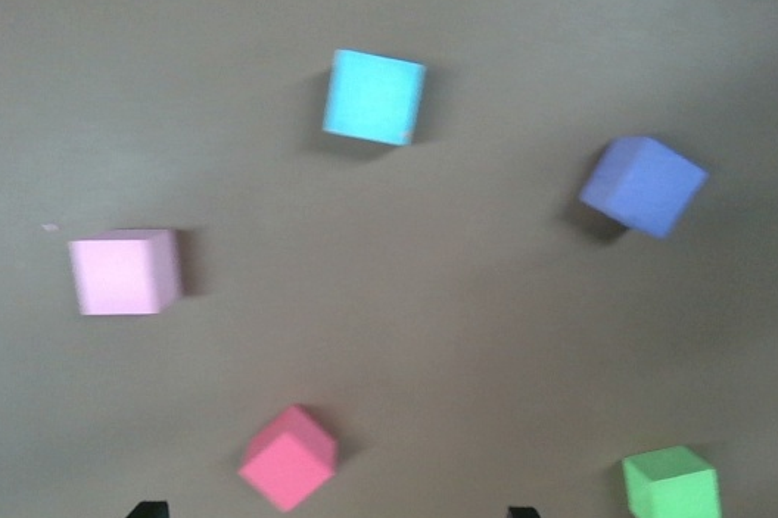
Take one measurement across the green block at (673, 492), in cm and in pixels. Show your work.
Physical span ~ 8.5 cm
Edges: (628, 501), (716, 484)
Span in pixels = sqrt((716 - 628)**2 + (501 - 484)**2) = 90 px
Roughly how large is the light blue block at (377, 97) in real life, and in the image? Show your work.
Physical span ~ 6.7 cm
Edges: (329, 89), (417, 105)
Span in pixels = sqrt((417 - 329)**2 + (105 - 89)**2) = 89 px
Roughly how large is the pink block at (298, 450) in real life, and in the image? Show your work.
Physical span ~ 8.1 cm
Edges: (259, 490), (321, 428)
Span in pixels = sqrt((321 - 259)**2 + (490 - 428)**2) = 88 px
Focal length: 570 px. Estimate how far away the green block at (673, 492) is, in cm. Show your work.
Distance = focal length * physical span / span in pixels = 570 * 8.5 / 90 = 53.8 cm
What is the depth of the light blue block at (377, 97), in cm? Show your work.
Distance = focal length * physical span / span in pixels = 570 * 6.7 / 89 = 42.9 cm
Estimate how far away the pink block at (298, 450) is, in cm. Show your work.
Distance = focal length * physical span / span in pixels = 570 * 8.1 / 88 = 52.5 cm
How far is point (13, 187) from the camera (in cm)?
49.5
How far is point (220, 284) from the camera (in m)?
0.523
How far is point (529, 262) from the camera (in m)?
0.522
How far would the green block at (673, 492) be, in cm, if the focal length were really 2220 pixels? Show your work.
Distance = focal length * physical span / span in pixels = 2220 * 8.5 / 90 = 209.7 cm
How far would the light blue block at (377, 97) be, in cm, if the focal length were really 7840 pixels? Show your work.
Distance = focal length * physical span / span in pixels = 7840 * 6.7 / 89 = 590.2 cm
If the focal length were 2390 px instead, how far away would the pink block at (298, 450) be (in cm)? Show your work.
Distance = focal length * physical span / span in pixels = 2390 * 8.1 / 88 = 220.0 cm
